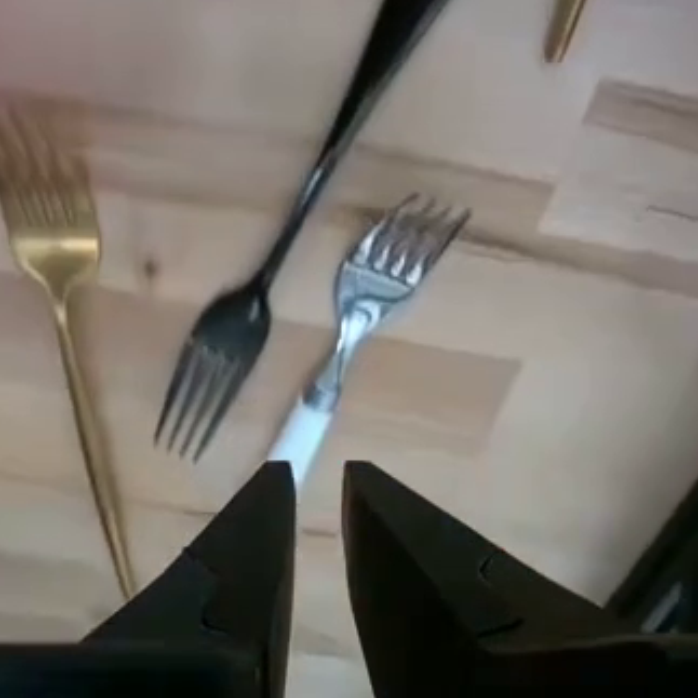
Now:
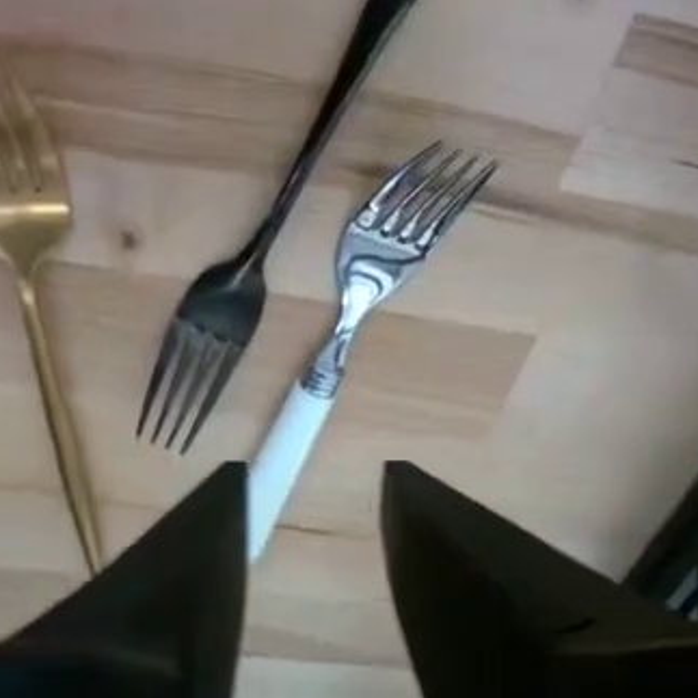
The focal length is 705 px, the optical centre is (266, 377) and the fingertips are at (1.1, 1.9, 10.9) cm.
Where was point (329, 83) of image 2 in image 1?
[326, 135]
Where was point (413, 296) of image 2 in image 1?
[405, 323]
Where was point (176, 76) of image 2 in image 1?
[192, 131]
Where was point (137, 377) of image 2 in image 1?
[155, 389]
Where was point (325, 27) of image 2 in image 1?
[322, 90]
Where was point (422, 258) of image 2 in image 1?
[412, 291]
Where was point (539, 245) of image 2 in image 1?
[524, 280]
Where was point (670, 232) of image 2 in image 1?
[644, 270]
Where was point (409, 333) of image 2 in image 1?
[402, 357]
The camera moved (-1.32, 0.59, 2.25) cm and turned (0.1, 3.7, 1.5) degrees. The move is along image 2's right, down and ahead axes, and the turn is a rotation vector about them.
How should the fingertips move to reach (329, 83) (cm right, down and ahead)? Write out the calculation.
Match in image 1: (326, 135)
Lens distortion: small
Without the rotation = (326, 135) rotated by (-0.1, -3.7, -1.5) degrees = (274, 136)
Parallax in x = 274 − 329 = -55 px
Pixels from centre = 274 − 266 = 8 px
Depth = (focal length × move right − pixels from centre × move ahead) ÷ parallax = (705 × (-1.32) − 8 × 2.25) ÷ (-55) = (-930.6 − 18) ÷ (-55) = -948.6 ÷ (-55) = 17.2 cm
Right of the camera = (x − centre x) × depth ÷ focal length = (329 − 266) × 17.2 ÷ 705 = 1.5 cm
Down from the camera = (y − centre y) × depth ÷ focal length = (83 − 377) × 17.2 ÷ 705 = -7.2 cm
From the fingertips = (right, down, depth) − fingertips = (1.5, -7.2, 17.2) − (1.1, 1.9, 10.9) = (0.4, -9.1, 6.3) cm
Is that point where the fingertips would close? no
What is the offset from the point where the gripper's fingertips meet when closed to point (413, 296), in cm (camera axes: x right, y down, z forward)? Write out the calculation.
Match in image 1: (405, 323)
Lens distortion: small
Without the rotation = (405, 323) rotated by (-0.1, -3.7, -1.5) degrees = (357, 322)
Parallax in x = 357 − 413 = -56 px
Pixels from centre = 357 − 266 = 91 px
Depth = (focal length × move right − pixels from centre × move ahead) ÷ parallax = (705 × (-1.32) − 91 × 2.25) ÷ (-56) = (-930.6 − 204.75) ÷ (-56) = -1135.35 ÷ (-56) = 20.3 cm
Right of the camera = (x − centre x) × depth ÷ focal length = (413 − 266) × 20.3 ÷ 705 = 4.2 cm
Down from the camera = (y − centre y) × depth ÷ focal length = (296 − 377) × 20.3 ÷ 705 = -2.3 cm
From the fingertips = (right, down, depth) − fingertips = (4.2, -2.3, 20.3) − (1.1, 1.9, 10.9) = (3.1, -4.2, 9.4) cm
Is that point where the fingertips would close? no
